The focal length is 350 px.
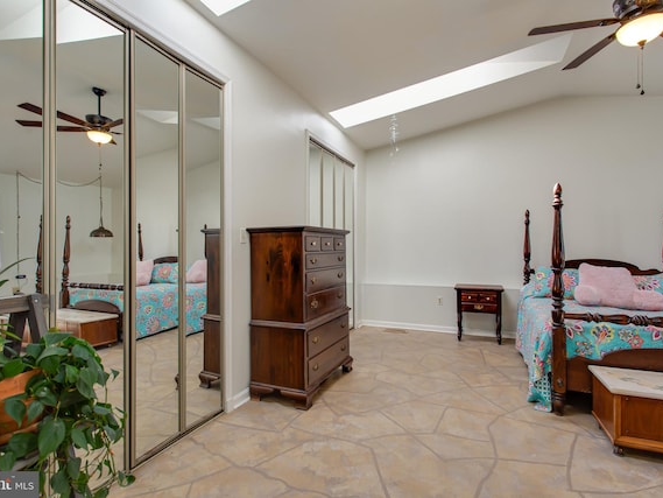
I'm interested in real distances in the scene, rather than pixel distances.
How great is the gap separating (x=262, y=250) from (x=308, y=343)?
764mm

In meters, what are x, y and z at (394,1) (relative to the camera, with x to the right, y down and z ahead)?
(0.39, -1.54, 2.21)

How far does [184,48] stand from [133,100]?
52 centimetres

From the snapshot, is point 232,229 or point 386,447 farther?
point 232,229

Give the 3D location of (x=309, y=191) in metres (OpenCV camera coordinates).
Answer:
(-0.22, -0.58, 3.60)

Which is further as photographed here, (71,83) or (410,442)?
(410,442)

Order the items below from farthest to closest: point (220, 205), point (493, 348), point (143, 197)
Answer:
point (493, 348) > point (220, 205) > point (143, 197)

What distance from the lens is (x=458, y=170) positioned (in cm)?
473

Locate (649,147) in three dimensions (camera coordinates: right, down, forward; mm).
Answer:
(3610, -1148, 4003)

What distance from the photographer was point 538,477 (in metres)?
1.76

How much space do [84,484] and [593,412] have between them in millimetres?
2807

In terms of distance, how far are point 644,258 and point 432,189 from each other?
2488mm

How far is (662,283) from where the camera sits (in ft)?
11.5

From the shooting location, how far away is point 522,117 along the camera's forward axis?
4464mm

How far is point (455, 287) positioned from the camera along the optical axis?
14.3 ft

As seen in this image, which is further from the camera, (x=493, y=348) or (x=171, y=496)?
(x=493, y=348)

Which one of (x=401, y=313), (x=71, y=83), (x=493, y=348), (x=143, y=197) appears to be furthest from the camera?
(x=401, y=313)

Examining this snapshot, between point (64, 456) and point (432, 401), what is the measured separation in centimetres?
232

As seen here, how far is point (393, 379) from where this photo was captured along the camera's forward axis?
10.1 ft

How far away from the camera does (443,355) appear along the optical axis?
3751 millimetres

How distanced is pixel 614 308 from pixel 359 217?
300cm

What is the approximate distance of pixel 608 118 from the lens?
13.6 ft

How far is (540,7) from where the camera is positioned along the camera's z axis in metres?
2.48
